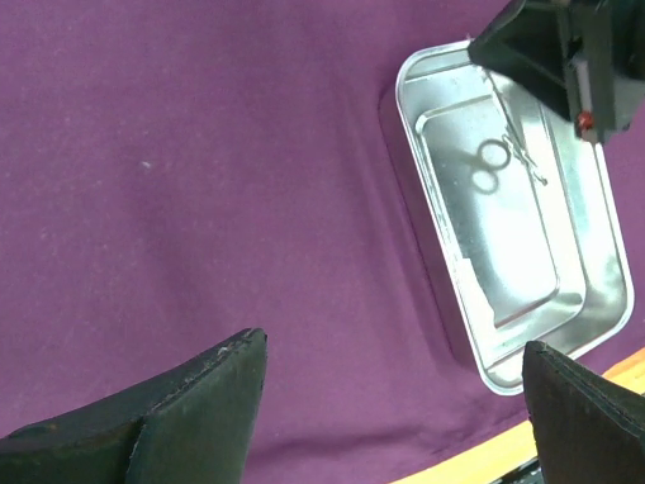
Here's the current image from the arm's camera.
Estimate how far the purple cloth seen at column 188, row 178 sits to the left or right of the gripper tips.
Left by 12.5 cm.

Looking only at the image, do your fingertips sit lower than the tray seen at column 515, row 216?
Yes.

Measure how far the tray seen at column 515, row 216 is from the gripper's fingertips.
27.6 cm.

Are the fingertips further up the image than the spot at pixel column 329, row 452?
Yes.

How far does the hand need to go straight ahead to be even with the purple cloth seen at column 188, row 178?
15.0 cm.

